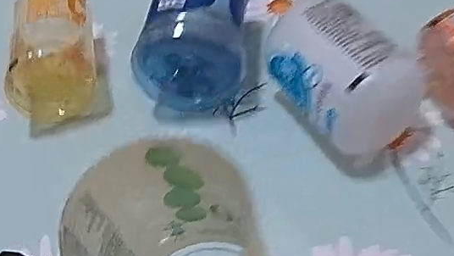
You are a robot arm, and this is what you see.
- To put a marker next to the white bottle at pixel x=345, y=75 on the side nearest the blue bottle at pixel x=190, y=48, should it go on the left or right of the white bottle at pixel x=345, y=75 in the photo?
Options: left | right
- left
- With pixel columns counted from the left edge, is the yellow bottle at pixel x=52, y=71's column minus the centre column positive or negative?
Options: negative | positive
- negative
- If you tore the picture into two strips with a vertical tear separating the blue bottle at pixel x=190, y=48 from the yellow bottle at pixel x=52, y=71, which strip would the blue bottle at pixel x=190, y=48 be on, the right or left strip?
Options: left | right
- right
